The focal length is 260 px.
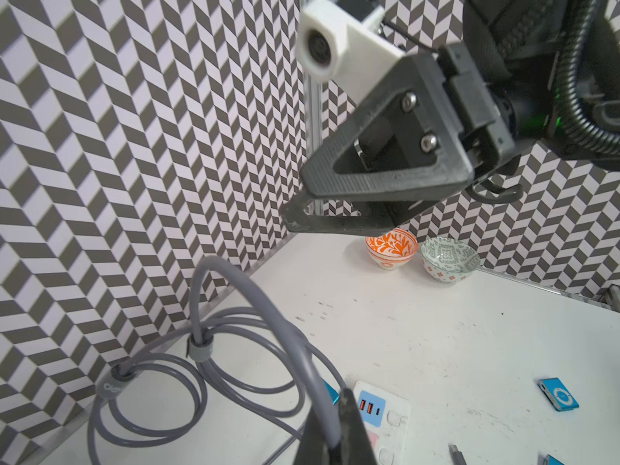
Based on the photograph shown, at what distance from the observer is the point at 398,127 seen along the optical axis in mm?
136

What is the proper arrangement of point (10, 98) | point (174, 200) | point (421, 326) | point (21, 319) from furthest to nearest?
point (421, 326) > point (174, 200) > point (21, 319) > point (10, 98)

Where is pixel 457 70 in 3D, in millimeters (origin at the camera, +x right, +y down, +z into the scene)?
(74, -75, 132)

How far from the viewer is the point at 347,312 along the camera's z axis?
19.17 inches

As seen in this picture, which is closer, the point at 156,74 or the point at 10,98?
the point at 10,98

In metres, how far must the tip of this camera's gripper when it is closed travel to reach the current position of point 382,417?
0.289

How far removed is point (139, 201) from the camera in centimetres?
37.8

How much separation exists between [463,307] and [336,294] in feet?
0.800

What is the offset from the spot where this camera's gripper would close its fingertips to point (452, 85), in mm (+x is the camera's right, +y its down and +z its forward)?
(66, -124, 39)

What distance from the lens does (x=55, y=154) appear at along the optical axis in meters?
0.297

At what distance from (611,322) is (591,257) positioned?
0.124 metres

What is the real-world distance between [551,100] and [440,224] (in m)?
0.524

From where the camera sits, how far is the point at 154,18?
348 mm

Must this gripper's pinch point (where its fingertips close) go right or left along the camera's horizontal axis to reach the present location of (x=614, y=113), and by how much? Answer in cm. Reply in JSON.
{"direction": "right", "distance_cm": 14.6}

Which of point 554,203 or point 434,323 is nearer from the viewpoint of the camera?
point 434,323

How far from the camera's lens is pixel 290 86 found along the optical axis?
1.938 feet

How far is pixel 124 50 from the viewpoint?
329 mm

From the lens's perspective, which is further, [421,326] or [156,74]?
[421,326]

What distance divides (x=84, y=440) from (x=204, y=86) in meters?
0.490

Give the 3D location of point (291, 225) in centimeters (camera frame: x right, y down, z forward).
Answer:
(-1.1, -0.3, 17.7)

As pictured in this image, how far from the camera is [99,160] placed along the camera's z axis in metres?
0.330

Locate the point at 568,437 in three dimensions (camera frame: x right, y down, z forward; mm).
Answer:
(334, 248, 305)

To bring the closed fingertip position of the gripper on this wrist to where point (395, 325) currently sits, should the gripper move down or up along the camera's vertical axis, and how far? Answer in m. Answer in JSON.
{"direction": "down", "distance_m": 0.102}

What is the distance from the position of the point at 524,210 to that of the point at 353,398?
63.3 cm

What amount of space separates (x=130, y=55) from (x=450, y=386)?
589 mm

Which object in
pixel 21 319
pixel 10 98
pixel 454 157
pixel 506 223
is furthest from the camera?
pixel 506 223

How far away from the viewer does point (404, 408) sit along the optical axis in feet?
1.058
